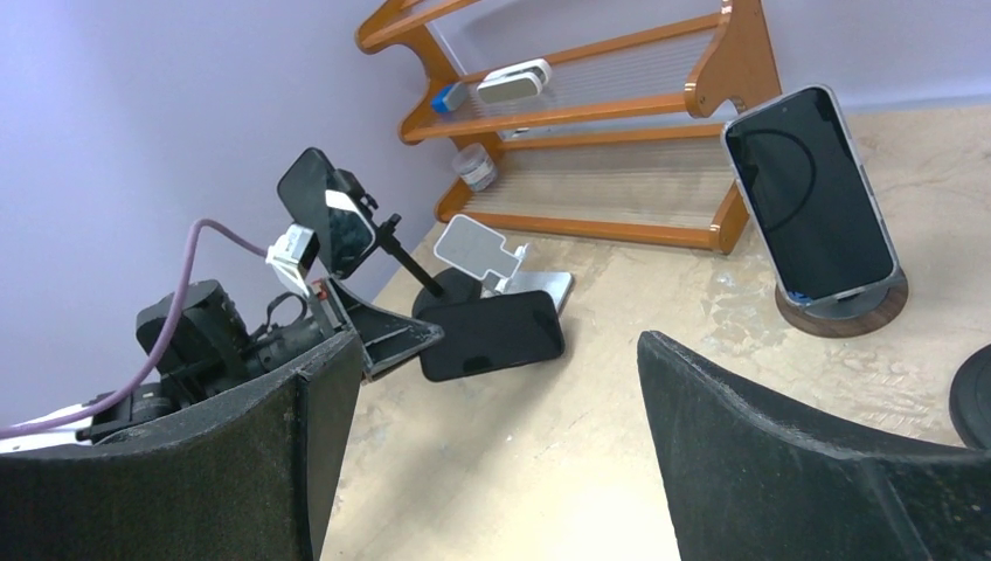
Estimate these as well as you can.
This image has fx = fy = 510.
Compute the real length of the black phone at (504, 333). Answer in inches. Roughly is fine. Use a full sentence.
The length of the black phone at (504, 333) is about 5 inches.

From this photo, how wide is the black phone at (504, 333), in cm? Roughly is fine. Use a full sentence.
Measured across, the black phone at (504, 333) comes to 7 centimeters.

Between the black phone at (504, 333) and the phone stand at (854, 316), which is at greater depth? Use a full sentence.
From the camera's viewpoint, the farther of the black phone at (504, 333) and the phone stand at (854, 316) is the black phone.

